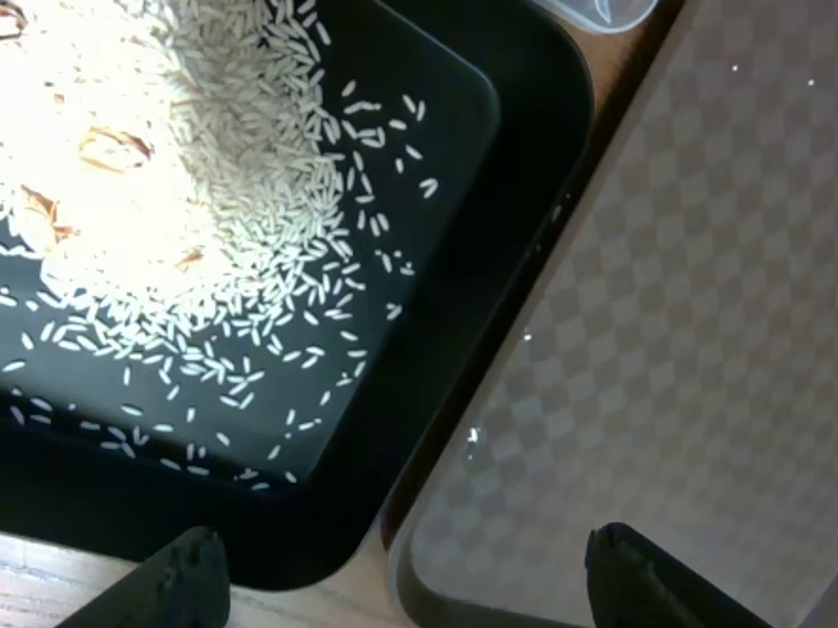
The black tray at [436, 283] lies to the gripper's right.
Along the tool axis, the black tray at [436, 283] sits beyond the tool tip by 13.0 centimetres.
